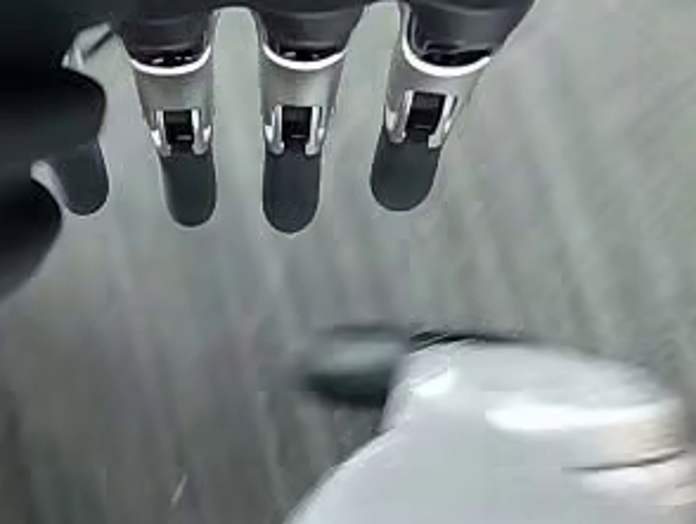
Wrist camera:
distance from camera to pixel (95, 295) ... 654 millimeters
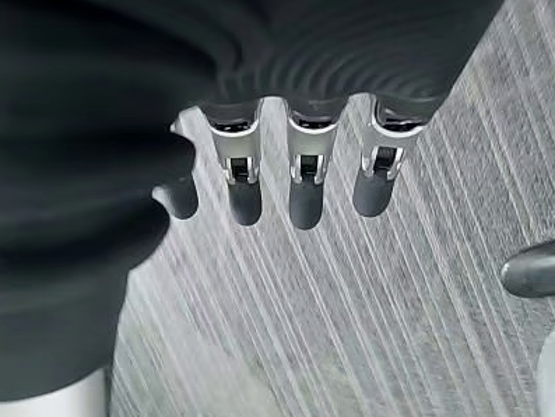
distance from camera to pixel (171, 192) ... 189 millimeters
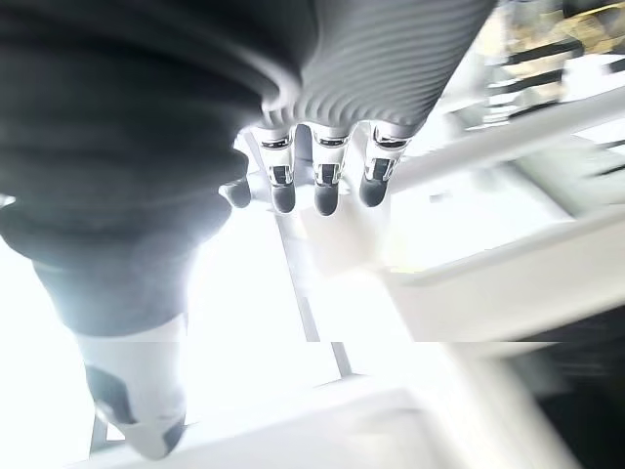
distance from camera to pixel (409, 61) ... 72 millimeters
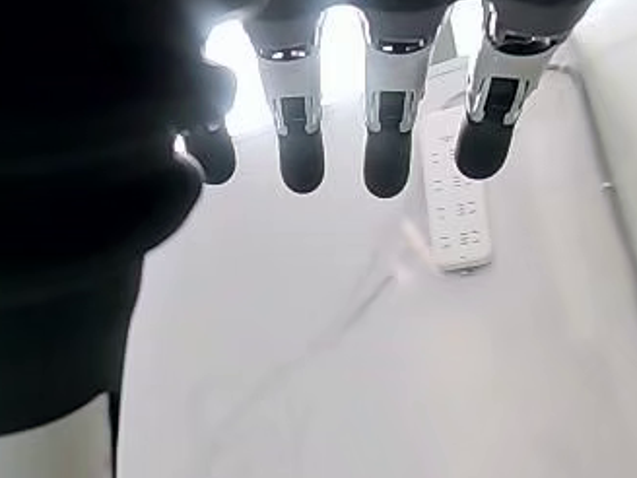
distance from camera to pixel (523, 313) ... 697 millimeters
